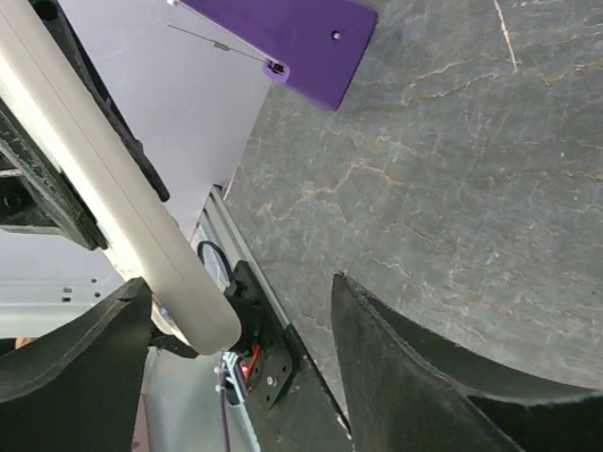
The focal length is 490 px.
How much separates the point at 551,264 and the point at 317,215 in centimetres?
25.7

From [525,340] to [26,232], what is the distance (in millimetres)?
272

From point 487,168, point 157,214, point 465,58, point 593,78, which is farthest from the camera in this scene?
point 465,58

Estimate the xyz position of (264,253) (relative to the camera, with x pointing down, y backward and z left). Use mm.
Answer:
(34, -602, 48)

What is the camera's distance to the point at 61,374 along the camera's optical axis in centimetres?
7.3

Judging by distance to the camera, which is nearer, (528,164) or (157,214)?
(157,214)

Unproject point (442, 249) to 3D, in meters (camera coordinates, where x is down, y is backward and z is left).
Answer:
(0.017, -0.369, -0.100)

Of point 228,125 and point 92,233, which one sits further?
point 228,125

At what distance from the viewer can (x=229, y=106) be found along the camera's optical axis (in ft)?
2.439

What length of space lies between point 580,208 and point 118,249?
261 millimetres

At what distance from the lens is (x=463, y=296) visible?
1.125ft

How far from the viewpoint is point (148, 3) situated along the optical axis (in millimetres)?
636

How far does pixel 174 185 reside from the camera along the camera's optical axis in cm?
77.4

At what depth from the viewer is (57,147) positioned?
0.122 metres

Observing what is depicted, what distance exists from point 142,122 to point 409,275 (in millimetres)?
488

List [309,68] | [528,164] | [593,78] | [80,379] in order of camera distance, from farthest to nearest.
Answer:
[309,68]
[528,164]
[593,78]
[80,379]

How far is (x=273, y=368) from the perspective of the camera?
19.70 inches

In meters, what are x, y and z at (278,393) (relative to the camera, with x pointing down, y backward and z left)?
(0.166, -0.484, 0.024)

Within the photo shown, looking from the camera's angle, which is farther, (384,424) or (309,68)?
(309,68)

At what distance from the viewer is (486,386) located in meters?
0.070

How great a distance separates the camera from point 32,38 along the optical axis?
4.58 inches

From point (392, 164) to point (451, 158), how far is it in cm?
6.5

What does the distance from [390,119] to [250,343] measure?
0.274 m
